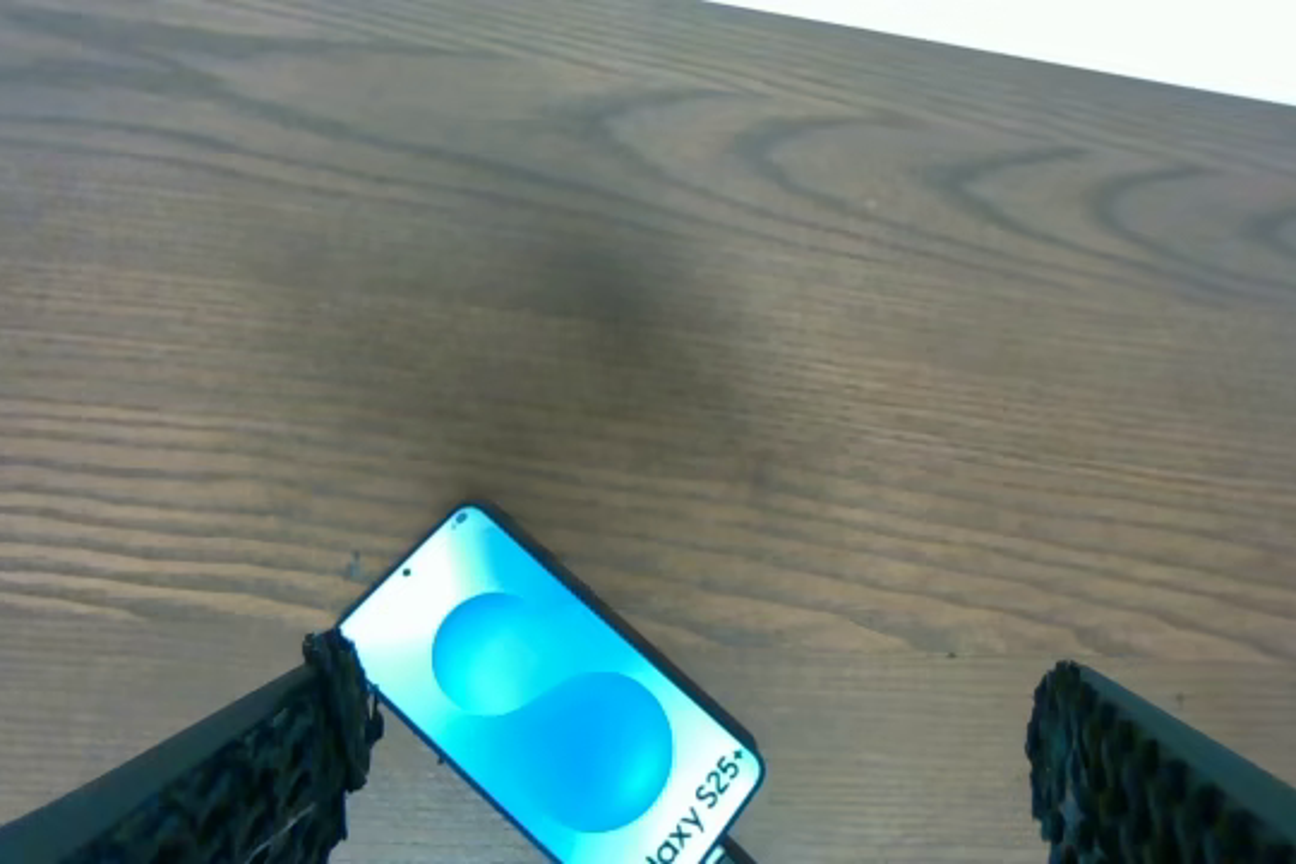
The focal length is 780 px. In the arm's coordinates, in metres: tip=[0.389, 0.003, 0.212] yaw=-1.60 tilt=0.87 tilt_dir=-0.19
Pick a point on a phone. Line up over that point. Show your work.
Phone: at (582, 733)
Spot straight below the gripper: (589, 739)
Error right in the image ~ -0.003 m
Error up in the image ~ 0.002 m
Image right, in the arm's axes = (cos(yaw), sin(yaw)) = (cos(-1.60), sin(-1.60)) = (-0.029, -1.000)
Image up, in the arm's axes = (-sin(yaw), cos(yaw)) = (1.000, -0.029)
Move = error right * image right + error up * image up = -0.003 * (-0.029, -1.000) + 0.002 * (1.000, -0.029) = (0.002, 0.003) m
Target = tip + move = (0.389, 0.003) + (0.002, 0.003) = (0.391, 0.006) m
Distance to move = sqrt(0.002**2 + 0.003**2) = 0.004 m
Already lined up (within 0.02 m)? 0.004 < 0.02, so yes
